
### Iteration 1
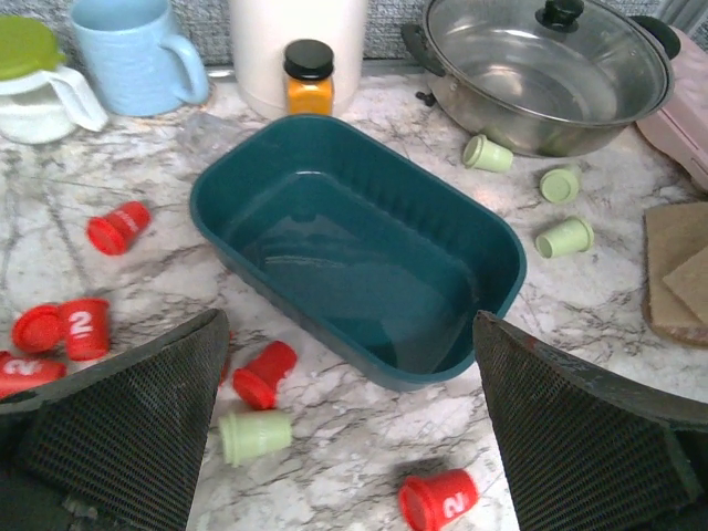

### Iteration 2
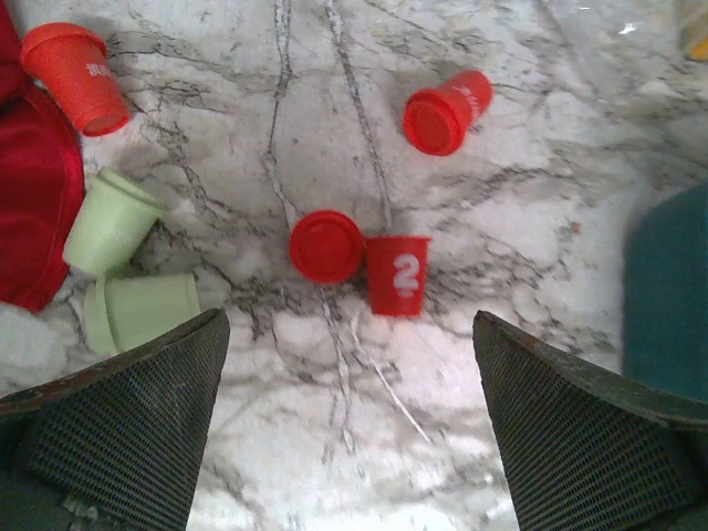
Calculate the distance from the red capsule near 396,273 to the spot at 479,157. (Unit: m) approximately 0.094 m
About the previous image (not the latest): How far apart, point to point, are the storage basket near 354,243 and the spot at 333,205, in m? approximately 0.047 m
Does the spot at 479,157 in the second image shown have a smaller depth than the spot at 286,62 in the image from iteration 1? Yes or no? yes
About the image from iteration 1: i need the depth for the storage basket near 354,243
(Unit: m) approximately 0.390 m
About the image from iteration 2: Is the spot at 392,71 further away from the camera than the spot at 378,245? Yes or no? yes
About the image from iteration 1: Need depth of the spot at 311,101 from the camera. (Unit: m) approximately 0.378 m
